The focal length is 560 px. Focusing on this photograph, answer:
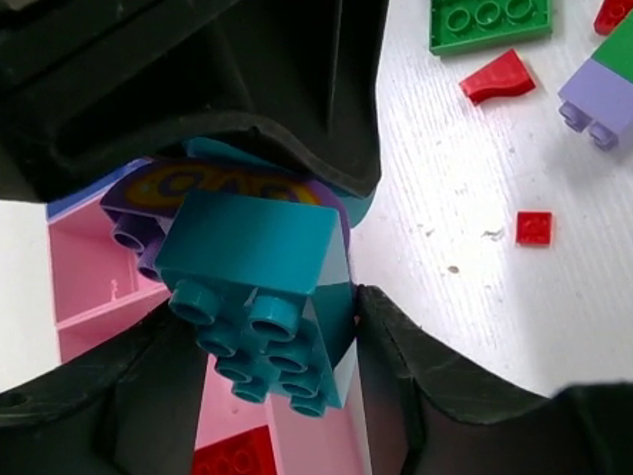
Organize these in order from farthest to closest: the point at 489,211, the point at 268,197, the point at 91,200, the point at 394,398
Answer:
the point at 91,200, the point at 489,211, the point at 268,197, the point at 394,398

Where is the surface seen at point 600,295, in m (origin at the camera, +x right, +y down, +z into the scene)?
(0.134, 0.027, 0.265)

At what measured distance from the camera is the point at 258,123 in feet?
0.314

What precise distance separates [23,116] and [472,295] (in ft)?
0.893

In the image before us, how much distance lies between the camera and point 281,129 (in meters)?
0.105

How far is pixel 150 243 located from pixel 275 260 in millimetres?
40

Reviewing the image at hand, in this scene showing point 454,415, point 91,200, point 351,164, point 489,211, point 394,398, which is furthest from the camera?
point 91,200

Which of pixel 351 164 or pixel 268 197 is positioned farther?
pixel 351 164

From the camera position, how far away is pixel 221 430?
36.6 centimetres

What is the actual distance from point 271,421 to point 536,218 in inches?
6.46

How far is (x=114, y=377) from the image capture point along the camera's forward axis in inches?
3.32

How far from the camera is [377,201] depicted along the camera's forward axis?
0.333 meters

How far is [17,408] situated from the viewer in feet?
0.228

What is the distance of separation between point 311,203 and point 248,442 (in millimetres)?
247

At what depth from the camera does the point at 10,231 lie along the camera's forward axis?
0.540 metres

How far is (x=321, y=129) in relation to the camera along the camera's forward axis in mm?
127

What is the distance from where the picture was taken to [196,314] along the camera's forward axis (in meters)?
0.110

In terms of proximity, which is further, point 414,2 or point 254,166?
point 414,2

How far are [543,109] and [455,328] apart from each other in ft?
0.404

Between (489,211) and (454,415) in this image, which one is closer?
(454,415)

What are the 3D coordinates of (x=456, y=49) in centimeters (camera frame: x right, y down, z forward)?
(7.9, -10.6, 31.5)

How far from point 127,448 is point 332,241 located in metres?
0.052

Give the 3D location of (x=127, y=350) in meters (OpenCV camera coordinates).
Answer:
(-0.033, 0.020, 0.097)
